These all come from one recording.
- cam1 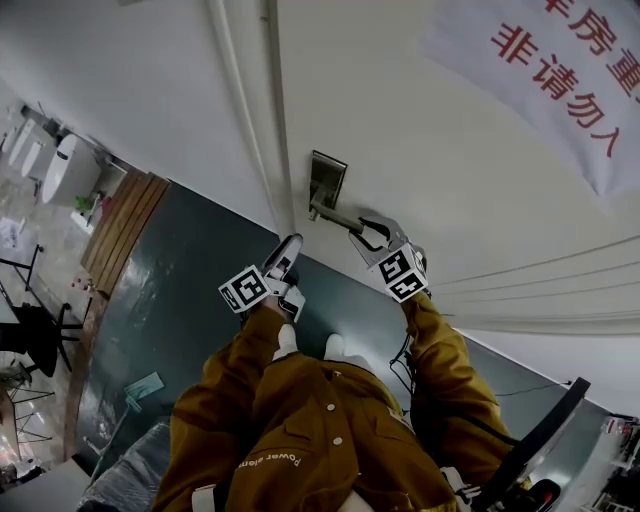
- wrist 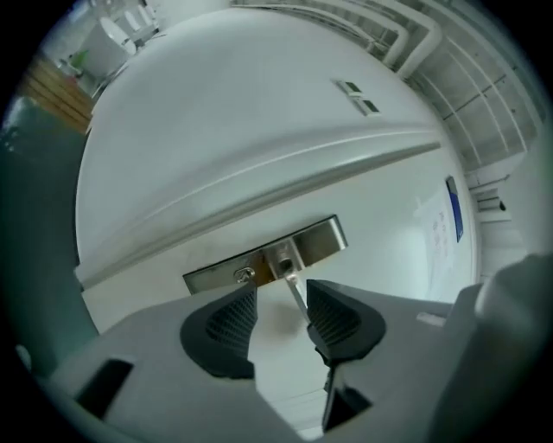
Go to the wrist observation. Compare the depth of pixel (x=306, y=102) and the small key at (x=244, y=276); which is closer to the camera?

small key at (x=244, y=276)

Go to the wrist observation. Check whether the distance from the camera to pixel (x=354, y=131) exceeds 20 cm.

yes

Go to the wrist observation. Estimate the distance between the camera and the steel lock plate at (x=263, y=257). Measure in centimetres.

22.3

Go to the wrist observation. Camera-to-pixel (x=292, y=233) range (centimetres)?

23.4

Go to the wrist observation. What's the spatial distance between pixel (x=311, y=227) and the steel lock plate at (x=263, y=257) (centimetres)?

10.1

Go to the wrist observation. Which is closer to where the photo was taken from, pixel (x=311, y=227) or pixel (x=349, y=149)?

pixel (x=311, y=227)

